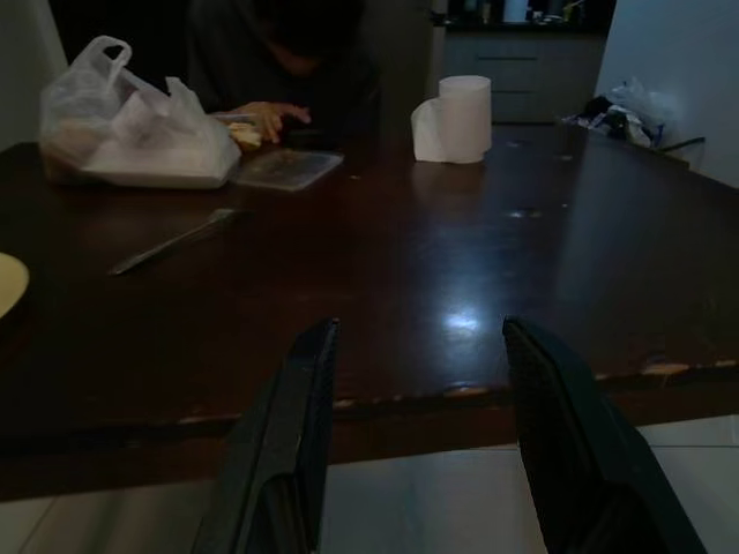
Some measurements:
Query: Please tell me the depth of the spot at (521, 251) as seen from the camera. Tell me briefly.
Result: Somewhere near 43.1 cm.
Query: Please tell me the depth of the paper roll at (463, 119) as seen from the camera. Tell me briefly.
Result: Somewhere near 69.4 cm.
Query: Please tell me the depth of the spot at (47, 319) as seen from the camera. Tell me briefly.
Result: Somewhere near 34.1 cm.
